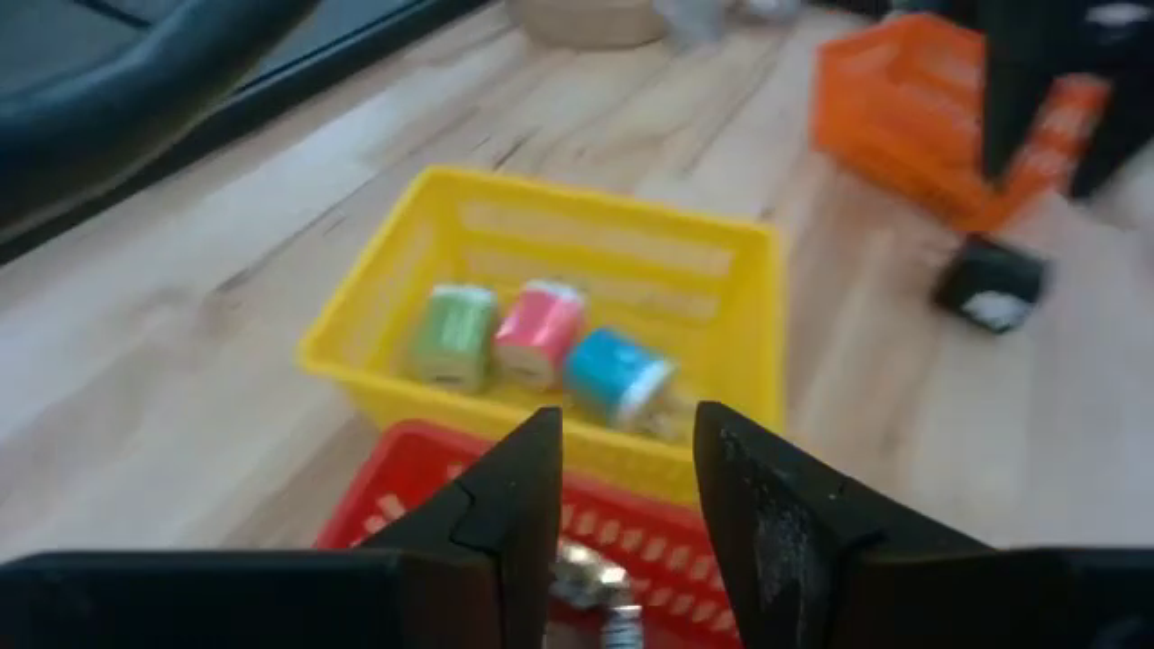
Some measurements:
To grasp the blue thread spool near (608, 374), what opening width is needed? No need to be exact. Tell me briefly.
About 4 cm across.
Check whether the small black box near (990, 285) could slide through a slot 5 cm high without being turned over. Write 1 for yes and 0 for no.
1
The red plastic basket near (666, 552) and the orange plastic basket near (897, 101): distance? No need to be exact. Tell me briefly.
Looks like 28 cm.
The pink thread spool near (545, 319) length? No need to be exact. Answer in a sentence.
I make the pink thread spool near (545, 319) about 4 cm.
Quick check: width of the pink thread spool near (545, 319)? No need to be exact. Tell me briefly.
Maybe 3 cm.
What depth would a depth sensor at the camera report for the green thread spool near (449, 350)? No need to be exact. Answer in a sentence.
It's roughly 22 cm from the lens.
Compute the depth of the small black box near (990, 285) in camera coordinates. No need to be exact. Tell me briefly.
Looks like 27 cm.
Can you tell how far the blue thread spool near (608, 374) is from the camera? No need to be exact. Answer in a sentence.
I'd estimate 22 cm.
